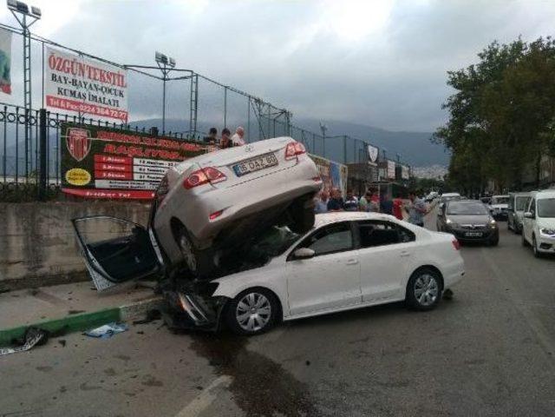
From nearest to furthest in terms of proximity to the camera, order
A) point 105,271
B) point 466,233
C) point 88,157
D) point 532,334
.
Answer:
point 532,334, point 105,271, point 88,157, point 466,233

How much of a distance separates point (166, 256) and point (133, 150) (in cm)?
415

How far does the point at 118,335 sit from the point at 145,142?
534 centimetres

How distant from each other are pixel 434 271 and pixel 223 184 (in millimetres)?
3386

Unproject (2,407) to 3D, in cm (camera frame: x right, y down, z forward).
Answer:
(-224, 162, 430)

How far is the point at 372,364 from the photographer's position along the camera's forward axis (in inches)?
202

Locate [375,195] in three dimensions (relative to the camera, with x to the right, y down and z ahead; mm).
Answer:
(2798, -358, 15047)

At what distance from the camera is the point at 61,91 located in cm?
997

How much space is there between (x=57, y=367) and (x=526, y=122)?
31715mm

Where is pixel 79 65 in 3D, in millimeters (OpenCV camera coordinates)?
(-3838, -2763, 10250)

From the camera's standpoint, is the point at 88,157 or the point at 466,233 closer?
the point at 88,157

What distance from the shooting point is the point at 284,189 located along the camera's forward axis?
19.9 feet

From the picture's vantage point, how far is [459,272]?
300 inches

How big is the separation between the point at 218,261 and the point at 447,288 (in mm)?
3367

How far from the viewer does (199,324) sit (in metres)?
6.05

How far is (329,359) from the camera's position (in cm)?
533

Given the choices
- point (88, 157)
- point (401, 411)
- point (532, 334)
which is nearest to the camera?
point (401, 411)

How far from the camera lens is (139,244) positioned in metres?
8.42

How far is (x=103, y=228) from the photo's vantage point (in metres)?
9.88

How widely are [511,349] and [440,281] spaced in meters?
1.98

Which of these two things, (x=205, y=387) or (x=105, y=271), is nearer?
(x=205, y=387)

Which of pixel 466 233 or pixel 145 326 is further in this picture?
pixel 466 233

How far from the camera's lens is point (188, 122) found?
12.9m
